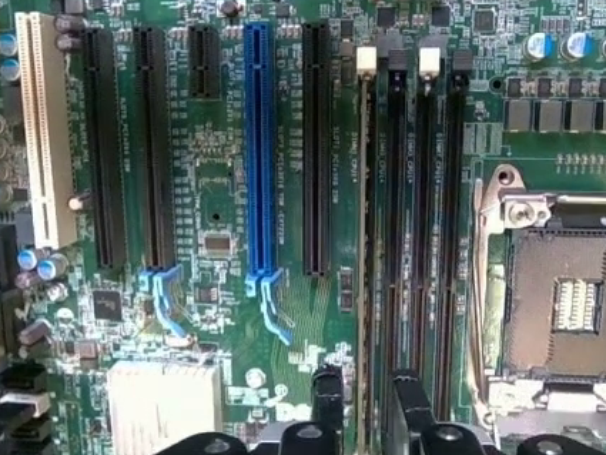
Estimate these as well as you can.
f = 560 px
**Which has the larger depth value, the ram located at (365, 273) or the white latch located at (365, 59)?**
the ram

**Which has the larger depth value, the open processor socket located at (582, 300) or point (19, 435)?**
point (19, 435)

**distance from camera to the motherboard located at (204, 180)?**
about 215 millimeters

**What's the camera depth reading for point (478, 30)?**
about 190 millimeters

